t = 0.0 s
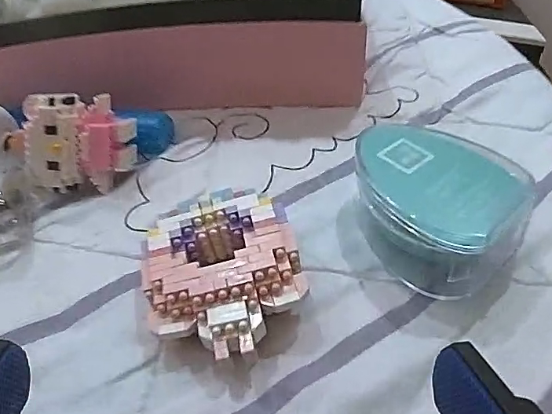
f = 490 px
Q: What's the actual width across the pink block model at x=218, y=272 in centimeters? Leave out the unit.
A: 5.1
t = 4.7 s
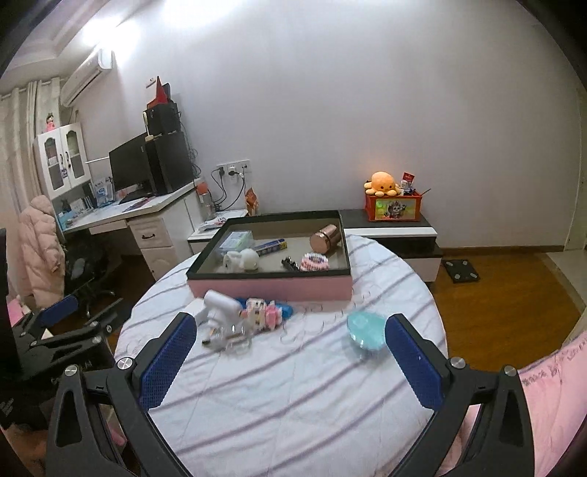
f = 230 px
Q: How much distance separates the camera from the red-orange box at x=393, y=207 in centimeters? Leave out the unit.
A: 119.8
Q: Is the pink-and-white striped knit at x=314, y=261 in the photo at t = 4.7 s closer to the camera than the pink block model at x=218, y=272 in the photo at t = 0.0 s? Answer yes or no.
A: no
